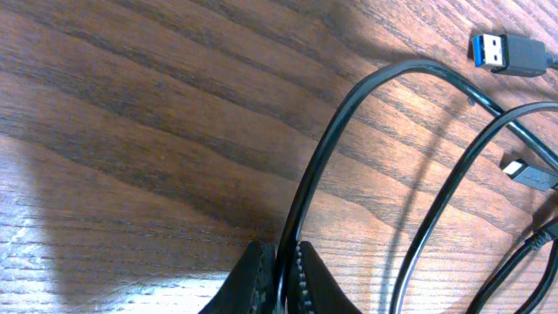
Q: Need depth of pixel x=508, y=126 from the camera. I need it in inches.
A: 5.2in.
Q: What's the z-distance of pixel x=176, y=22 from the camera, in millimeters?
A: 74mm.
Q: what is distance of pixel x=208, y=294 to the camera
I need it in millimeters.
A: 94mm.
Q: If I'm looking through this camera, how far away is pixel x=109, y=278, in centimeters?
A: 8.1cm.
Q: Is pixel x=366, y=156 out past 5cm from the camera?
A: Yes.
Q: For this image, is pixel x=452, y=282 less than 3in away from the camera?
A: No.
